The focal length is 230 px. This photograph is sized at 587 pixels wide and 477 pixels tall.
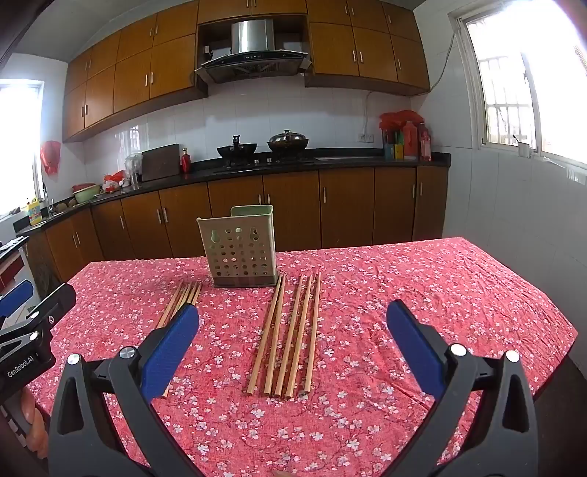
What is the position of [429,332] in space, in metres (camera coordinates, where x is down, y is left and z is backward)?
(0.037, -0.054, -0.072)

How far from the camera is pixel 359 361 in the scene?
0.237 metres

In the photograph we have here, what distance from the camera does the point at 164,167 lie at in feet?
5.613

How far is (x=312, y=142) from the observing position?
1861 mm

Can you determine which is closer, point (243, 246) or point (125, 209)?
point (243, 246)

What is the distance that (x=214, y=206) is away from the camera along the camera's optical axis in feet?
4.675

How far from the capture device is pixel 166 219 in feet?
4.626

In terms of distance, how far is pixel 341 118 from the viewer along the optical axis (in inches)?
70.88

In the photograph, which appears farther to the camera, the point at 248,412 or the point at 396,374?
the point at 396,374

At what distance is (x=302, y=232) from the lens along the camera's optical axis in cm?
156.7

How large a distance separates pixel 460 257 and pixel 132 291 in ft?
2.514

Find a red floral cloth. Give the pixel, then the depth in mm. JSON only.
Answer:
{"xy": [422, 286], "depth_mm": 366}

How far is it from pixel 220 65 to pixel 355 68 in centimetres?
100.6

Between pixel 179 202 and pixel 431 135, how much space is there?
2.148 meters

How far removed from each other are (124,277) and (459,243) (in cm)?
89.9

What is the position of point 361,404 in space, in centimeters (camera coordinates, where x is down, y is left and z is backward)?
(17.3, -7.2, -18.2)

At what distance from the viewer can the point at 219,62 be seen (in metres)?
1.167

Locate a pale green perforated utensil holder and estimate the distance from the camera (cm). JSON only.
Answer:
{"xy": [240, 253], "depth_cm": 38.3}

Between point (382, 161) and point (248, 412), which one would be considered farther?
point (382, 161)
